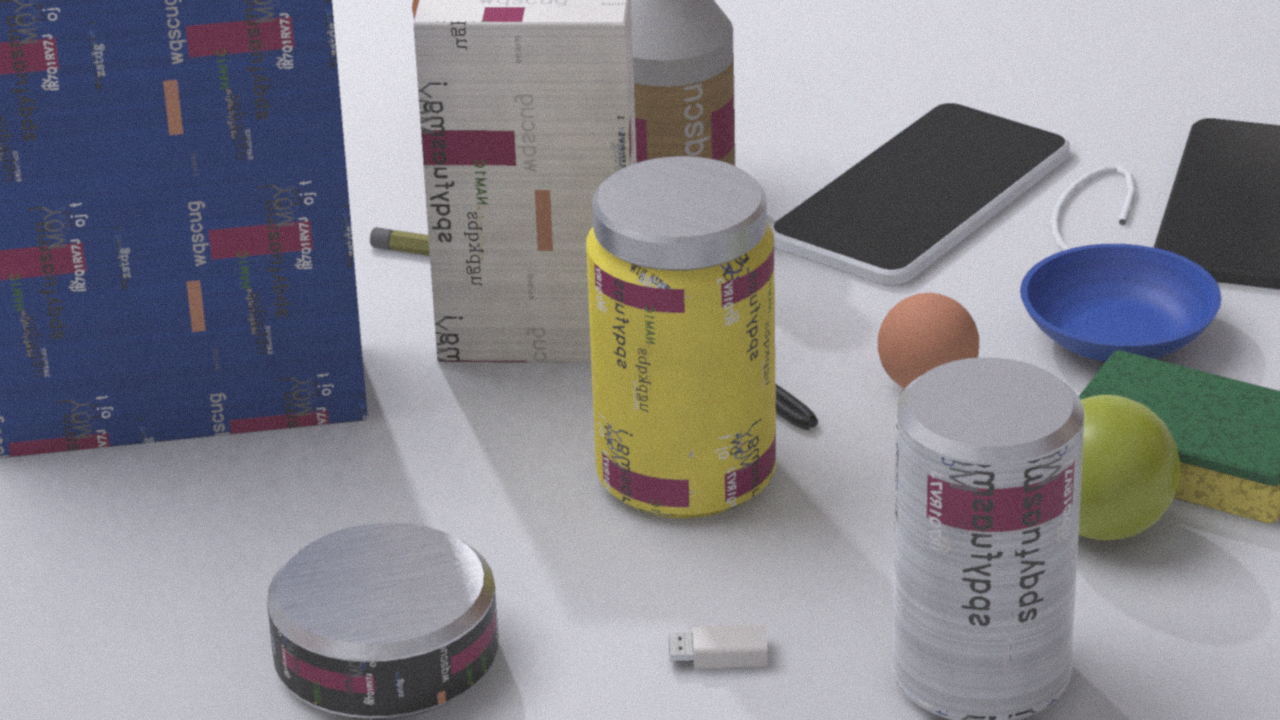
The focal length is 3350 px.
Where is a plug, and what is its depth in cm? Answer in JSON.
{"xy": [721, 646], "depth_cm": 125.1}
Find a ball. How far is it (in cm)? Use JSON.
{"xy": [925, 336], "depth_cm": 138.4}
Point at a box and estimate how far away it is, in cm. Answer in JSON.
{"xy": [519, 166], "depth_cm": 139.0}
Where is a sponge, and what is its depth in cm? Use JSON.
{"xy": [1207, 431], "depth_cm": 133.7}
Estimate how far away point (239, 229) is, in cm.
134.9
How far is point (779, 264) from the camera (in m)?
1.51
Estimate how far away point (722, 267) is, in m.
1.28
